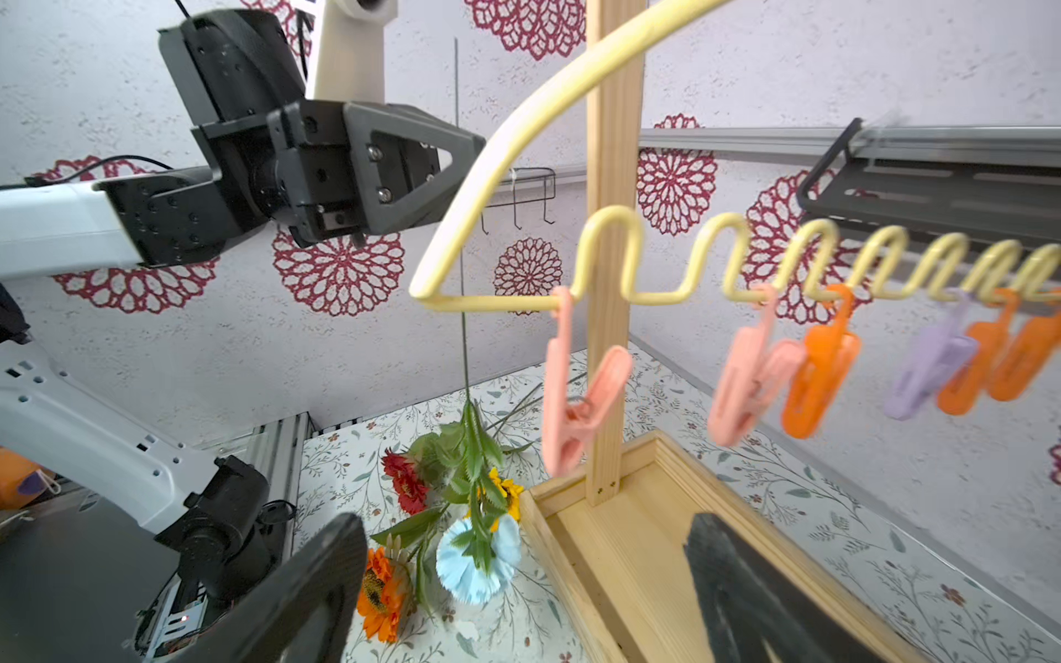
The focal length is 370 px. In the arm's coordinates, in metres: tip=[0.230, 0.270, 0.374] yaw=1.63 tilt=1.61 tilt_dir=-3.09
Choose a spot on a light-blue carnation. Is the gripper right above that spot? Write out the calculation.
Light-blue carnation: pixel (477, 565)
Spot straight below the gripper: below the image
Error right in the image ~ -0.063 m
Error up in the image ~ 0.158 m
Image right, in the arm's axes = (cos(yaw), sin(yaw)) = (cos(1.63), sin(1.63)) = (-0.059, 0.998)
Image up, in the arm's axes = (-sin(yaw), cos(yaw)) = (-0.998, -0.059)
Move = error right * image right + error up * image up = -0.063 * (-0.059, 0.998) + 0.158 * (-0.998, -0.059) = (-0.154, -0.072) m
Target = tip + move = (0.230, 0.270) + (-0.154, -0.072) = (0.076, 0.198) m
Length of the move = sqrt((-0.154)**2 + (-0.072)**2) = 0.170 m
Lined up (within 0.02 m)? 0.170 >= 0.02, so no
